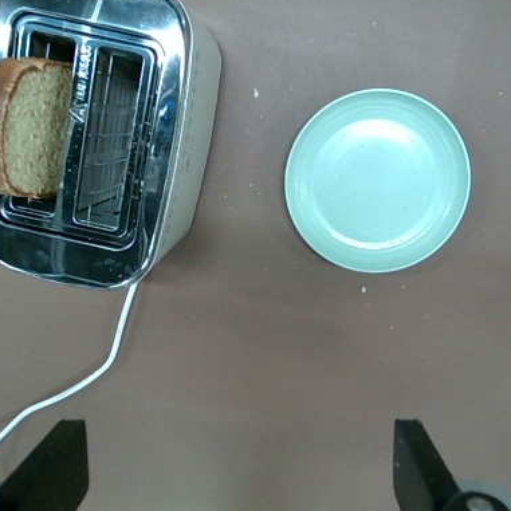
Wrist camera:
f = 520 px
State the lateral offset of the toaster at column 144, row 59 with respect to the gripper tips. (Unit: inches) It's 3.5 in left.
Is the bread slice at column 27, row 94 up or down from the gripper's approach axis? In the gripper's frame, the vertical direction toward the bread slice at column 27, row 94 is up.
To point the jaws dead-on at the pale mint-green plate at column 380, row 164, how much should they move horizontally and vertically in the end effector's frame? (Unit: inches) It's 4.9 in right and 4.0 in up in the gripper's frame.
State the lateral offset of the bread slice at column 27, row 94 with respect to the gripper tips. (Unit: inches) It's 6.6 in left.
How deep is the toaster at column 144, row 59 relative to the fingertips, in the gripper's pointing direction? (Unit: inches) Roughly 9.3 in.
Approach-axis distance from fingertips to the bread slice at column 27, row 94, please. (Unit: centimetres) About 21.8 cm.
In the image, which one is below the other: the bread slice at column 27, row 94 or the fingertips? In the image, the fingertips are below the bread slice at column 27, row 94.
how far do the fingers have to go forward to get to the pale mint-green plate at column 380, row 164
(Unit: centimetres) 41.5 cm ahead.
